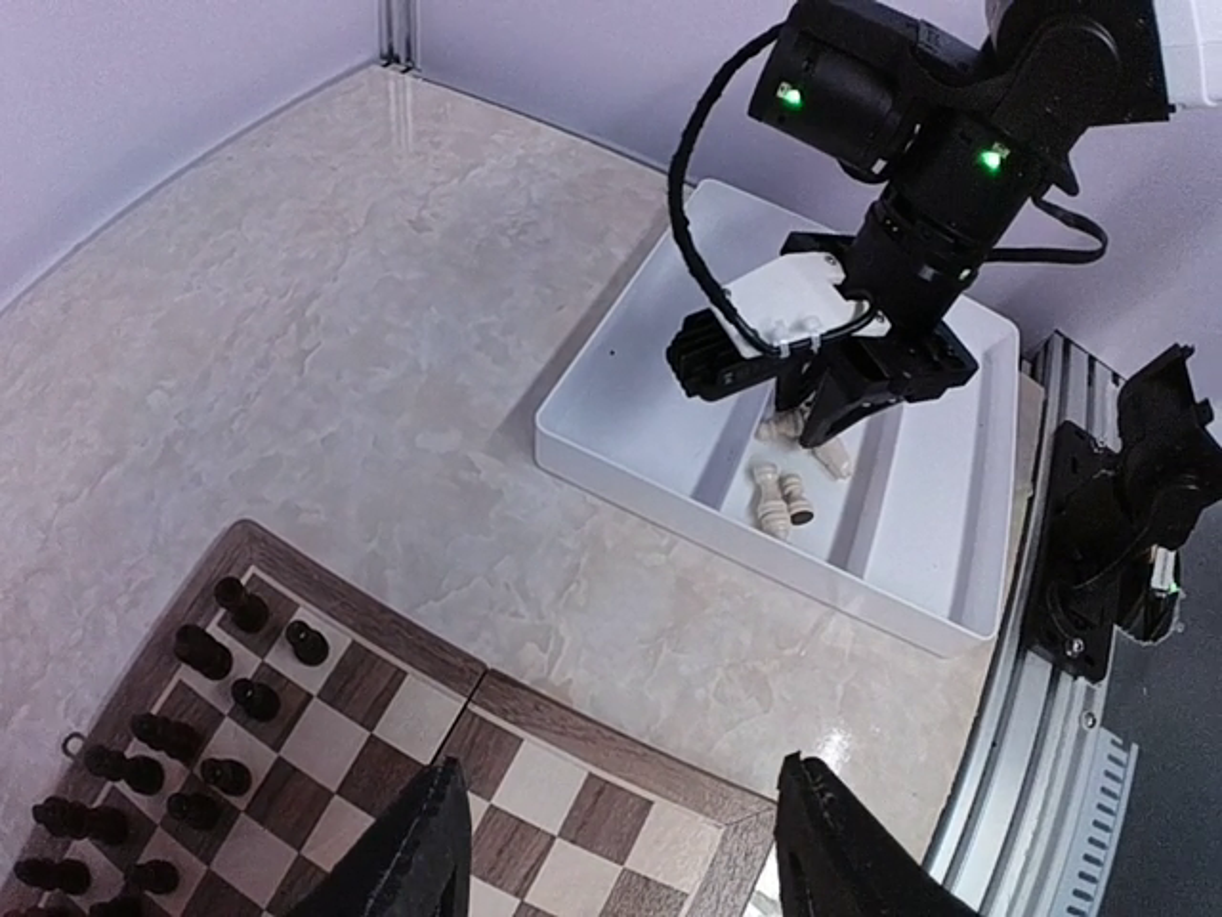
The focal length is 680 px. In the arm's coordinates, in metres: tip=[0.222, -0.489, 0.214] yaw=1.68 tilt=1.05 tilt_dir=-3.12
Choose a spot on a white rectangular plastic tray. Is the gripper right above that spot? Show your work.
White rectangular plastic tray: at (902, 549)
Where the gripper would land: (552, 834)
Gap right in the image ≈ 0.197 m
Gap up in the image ≈ 0.146 m
Image right, in the arm's axes = (cos(yaw), sin(yaw)) = (cos(1.68), sin(1.68)) = (-0.109, 0.994)
Image up, in the arm's axes = (-sin(yaw), cos(yaw)) = (-0.994, -0.109)
Move = gap right · image right + gap up · image up = 0.197 · (-0.109, 0.994) + 0.146 · (-0.994, -0.109) = (-0.167, 0.180) m
New position = tip + move = (0.222, -0.489) + (-0.167, 0.180) = (0.055, -0.309) m
Distance to move = √((-0.167)² + 0.180²) = 0.246 m
Lined up (within 0.02 m)? 0.246 ≥ 0.02, so no
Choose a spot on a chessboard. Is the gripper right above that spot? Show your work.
Chessboard: at (596, 826)
Where the gripper would land: (552, 834)
Gap right in the image ≈ 0.018 m
Gap up in the image ≈ 0.004 m
Image right, in the arm's axes = (cos(yaw), sin(yaw)) = (cos(1.68), sin(1.68)) = (-0.109, 0.994)
Image up, in the arm's axes = (-sin(yaw), cos(yaw)) = (-0.994, -0.109)
Move = gap right · image right + gap up · image up = 0.018 · (-0.109, 0.994) + 0.004 · (-0.994, -0.109) = (-0.006, 0.017) m
New position = tip + move = (0.222, -0.489) + (-0.006, 0.017) = (0.216, -0.472) m
Distance to move = √((-0.006)² + 0.017²) = 0.018 m
Lined up (within 0.02 m)? 0.018 < 0.02, so yes
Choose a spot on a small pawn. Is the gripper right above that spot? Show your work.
Small pawn: at (791, 486)
Where the gripper would land: (552, 834)
Gap right in the image ≈ 0.127 m
Gap up in the image ≈ 0.179 m
Image right, in the arm's axes = (cos(yaw), sin(yaw)) = (cos(1.68), sin(1.68)) = (-0.109, 0.994)
Image up, in the arm's axes = (-sin(yaw), cos(yaw)) = (-0.994, -0.109)
Move = gap right · image right + gap up · image up = 0.127 · (-0.109, 0.994) + 0.179 · (-0.994, -0.109) = (-0.192, 0.107) m
New position = tip + move = (0.222, -0.489) + (-0.192, 0.107) = (0.030, -0.382) m
Distance to move = √((-0.192)² + 0.107²) = 0.220 m
Lined up (within 0.02 m)? 0.220 ≥ 0.02, so no
